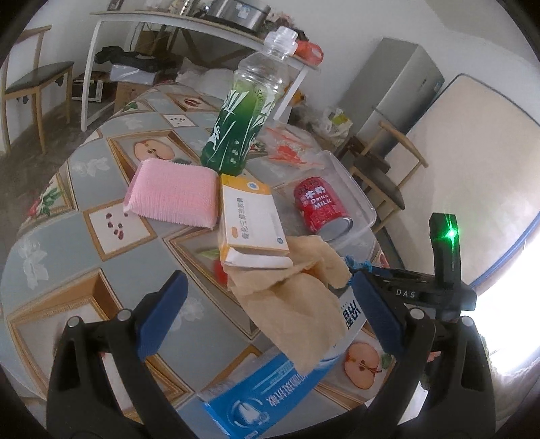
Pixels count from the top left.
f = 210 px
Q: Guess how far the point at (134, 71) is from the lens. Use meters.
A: 0.721 m
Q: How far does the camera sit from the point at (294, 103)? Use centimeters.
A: 174.3 cm
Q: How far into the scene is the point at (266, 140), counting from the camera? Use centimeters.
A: 49.0 cm
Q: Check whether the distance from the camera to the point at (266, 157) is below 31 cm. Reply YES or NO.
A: NO
